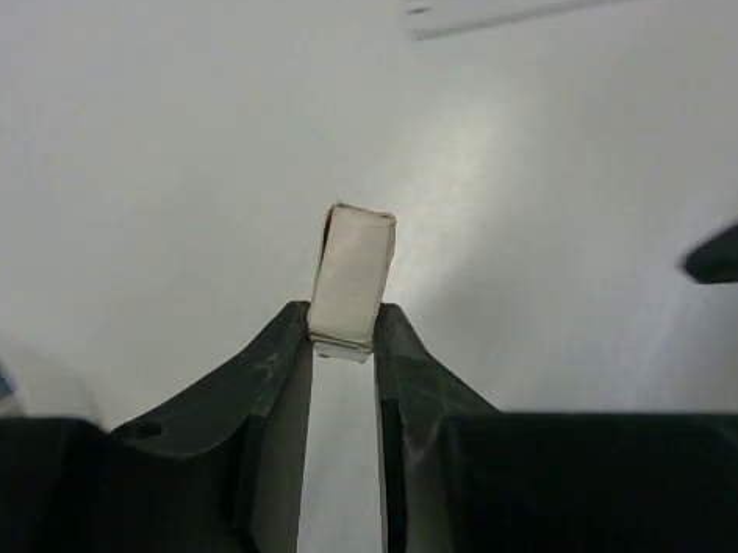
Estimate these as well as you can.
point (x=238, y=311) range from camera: 38.1 cm
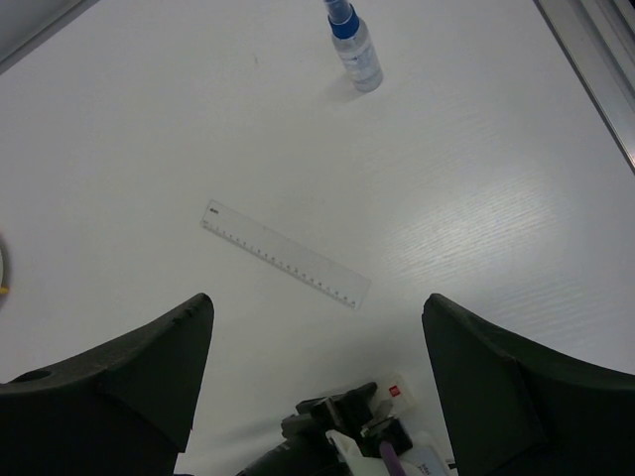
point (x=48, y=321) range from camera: 51.4 cm
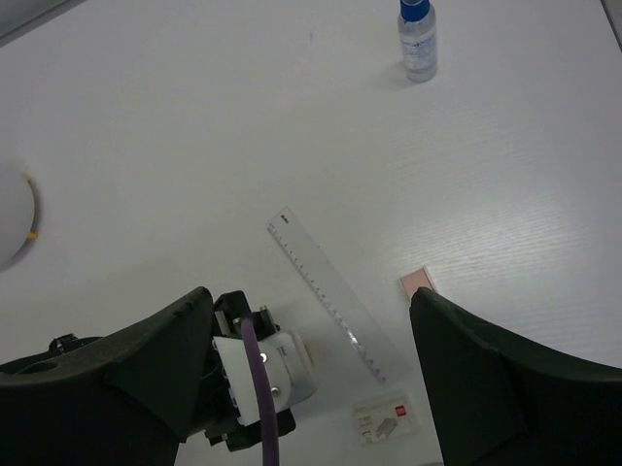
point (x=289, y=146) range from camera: 42.7 cm
